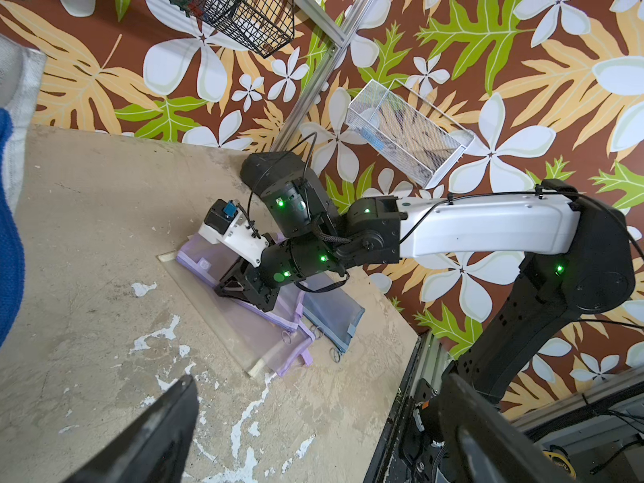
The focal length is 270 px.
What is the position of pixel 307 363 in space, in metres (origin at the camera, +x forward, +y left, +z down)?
(0.451, 0.025, 0.189)

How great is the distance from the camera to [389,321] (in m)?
0.700

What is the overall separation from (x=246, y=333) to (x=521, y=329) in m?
0.386

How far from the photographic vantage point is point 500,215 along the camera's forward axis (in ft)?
0.955

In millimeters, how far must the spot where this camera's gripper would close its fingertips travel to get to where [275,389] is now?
338

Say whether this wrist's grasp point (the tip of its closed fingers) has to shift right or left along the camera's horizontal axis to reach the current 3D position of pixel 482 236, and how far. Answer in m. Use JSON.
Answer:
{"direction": "right", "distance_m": 0.180}

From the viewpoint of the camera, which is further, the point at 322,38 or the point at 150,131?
the point at 322,38

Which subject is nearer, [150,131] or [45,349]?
[45,349]

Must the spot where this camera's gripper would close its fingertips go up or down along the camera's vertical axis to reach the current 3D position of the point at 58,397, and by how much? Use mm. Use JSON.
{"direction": "down", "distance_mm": 87}

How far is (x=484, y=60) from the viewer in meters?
0.628

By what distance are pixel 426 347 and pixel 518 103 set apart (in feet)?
1.938

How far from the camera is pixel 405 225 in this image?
30.4cm

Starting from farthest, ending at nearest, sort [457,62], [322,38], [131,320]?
[322,38], [457,62], [131,320]

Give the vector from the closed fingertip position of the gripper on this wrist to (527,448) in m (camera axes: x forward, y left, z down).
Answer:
(-0.031, -0.050, -0.003)

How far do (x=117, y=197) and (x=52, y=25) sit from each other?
233 millimetres

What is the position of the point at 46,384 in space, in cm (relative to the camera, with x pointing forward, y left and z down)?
(25.3, 25.9, 12.6)

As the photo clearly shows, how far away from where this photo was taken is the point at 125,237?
0.397m

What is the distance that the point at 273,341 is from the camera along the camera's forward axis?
44.2 centimetres

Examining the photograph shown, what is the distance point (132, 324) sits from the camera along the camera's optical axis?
0.330 m

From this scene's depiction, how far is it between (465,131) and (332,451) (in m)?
0.692

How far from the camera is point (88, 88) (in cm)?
45.7

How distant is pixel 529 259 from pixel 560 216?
9.6cm

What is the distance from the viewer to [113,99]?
495 millimetres

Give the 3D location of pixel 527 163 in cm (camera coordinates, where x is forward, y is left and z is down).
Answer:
(61.8, -46.6, -16.7)

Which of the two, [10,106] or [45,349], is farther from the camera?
[45,349]

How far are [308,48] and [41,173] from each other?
25.44 inches

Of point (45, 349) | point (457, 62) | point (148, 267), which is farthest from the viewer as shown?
point (457, 62)
